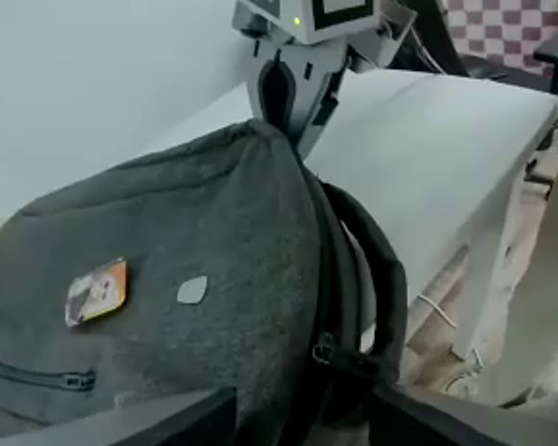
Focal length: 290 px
### how far is it the spot at pixel (221, 43) to the spot at pixel (319, 118)
Give it in m. Number only.
0.694

### Is the spot at pixel (221, 43) or is the spot at pixel (309, 64) the farther one from the camera?
spot at pixel (221, 43)

### the spot at pixel (319, 118) vs the spot at pixel (373, 27), which is further away
spot at pixel (319, 118)

### which one is more distant the spot at pixel (446, 250) or the spot at pixel (141, 348)
spot at pixel (446, 250)

### depth from camera for the spot at pixel (201, 89)
Give it in m. Number only.
0.776

